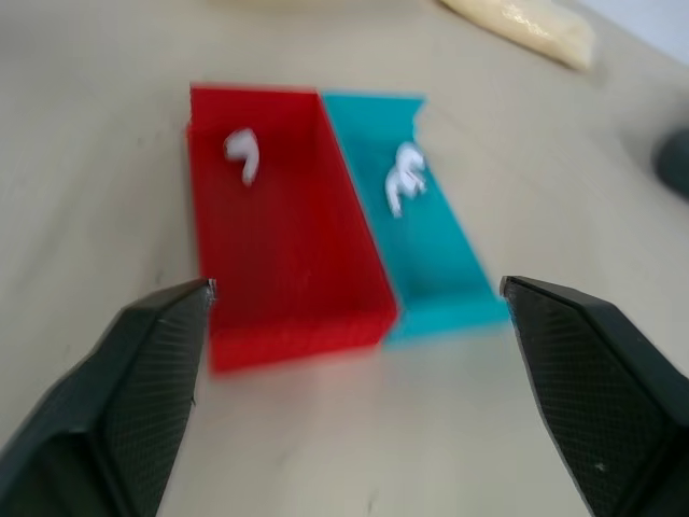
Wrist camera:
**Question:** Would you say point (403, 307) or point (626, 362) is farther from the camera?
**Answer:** Point (403, 307)

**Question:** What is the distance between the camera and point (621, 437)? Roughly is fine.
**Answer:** 6 centimetres

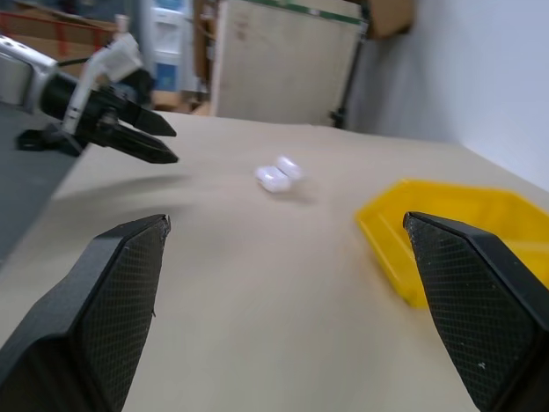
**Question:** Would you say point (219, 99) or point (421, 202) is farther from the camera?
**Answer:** Point (219, 99)

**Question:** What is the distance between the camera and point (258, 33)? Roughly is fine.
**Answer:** 92 centimetres

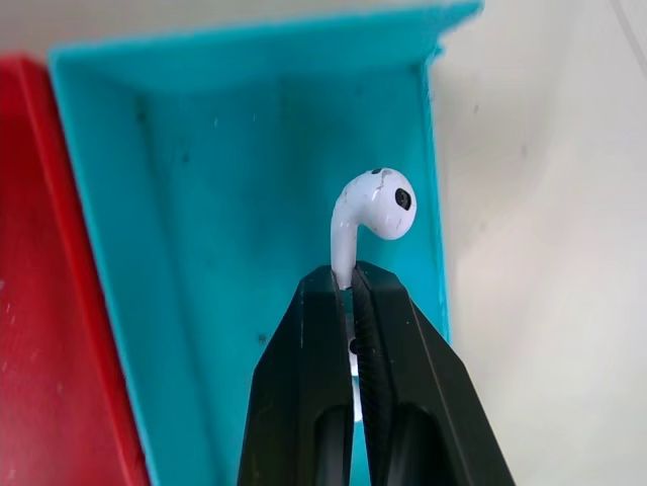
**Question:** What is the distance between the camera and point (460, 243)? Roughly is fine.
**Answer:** 14 centimetres

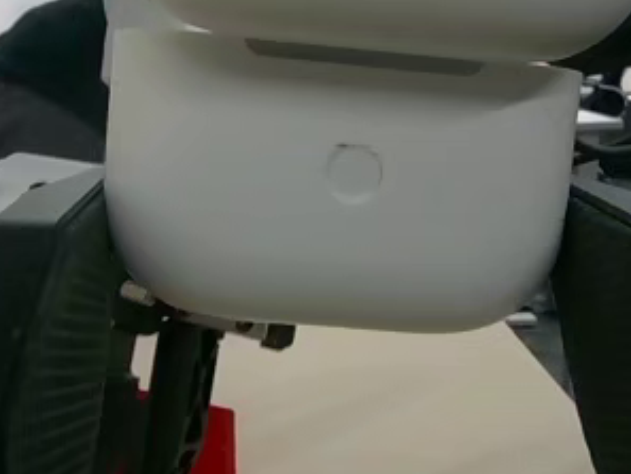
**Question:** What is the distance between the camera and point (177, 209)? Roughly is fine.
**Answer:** 9 centimetres

